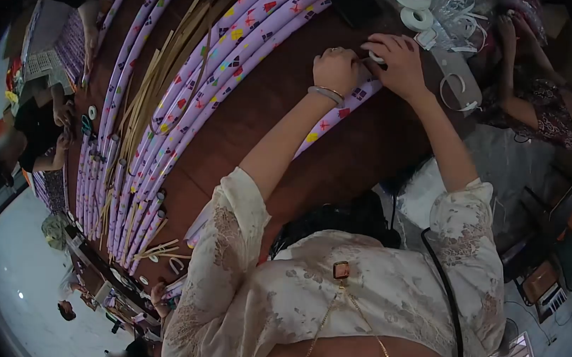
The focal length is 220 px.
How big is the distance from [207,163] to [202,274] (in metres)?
0.366

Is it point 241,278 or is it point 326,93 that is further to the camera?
point 326,93

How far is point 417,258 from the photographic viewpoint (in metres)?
0.212

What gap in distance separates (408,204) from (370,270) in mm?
603

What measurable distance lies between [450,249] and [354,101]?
0.980ft

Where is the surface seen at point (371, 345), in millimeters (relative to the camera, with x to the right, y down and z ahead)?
(72, 143, 134)

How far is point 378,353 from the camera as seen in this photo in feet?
0.411

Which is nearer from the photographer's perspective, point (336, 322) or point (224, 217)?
point (336, 322)

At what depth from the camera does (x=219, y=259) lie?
22.7 centimetres

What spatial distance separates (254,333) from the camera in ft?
0.551

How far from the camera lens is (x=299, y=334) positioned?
16.0 cm

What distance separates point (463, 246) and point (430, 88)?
1.096 ft

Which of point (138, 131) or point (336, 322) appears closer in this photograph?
point (336, 322)

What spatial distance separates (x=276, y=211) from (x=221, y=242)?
278mm

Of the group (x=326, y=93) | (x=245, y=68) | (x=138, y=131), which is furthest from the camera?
(x=138, y=131)

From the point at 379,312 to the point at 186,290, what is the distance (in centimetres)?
20.8

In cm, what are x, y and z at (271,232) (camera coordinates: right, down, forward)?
(-3.5, 12.8, 50.7)

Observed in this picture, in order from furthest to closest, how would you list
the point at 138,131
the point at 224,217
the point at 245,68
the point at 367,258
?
the point at 138,131
the point at 245,68
the point at 224,217
the point at 367,258

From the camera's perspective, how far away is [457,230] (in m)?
0.222

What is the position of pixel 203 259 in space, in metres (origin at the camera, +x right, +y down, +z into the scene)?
(-0.096, 0.092, 0.226)

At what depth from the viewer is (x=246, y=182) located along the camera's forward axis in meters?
0.284

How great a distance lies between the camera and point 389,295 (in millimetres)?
178

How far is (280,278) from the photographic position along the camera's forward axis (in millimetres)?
234
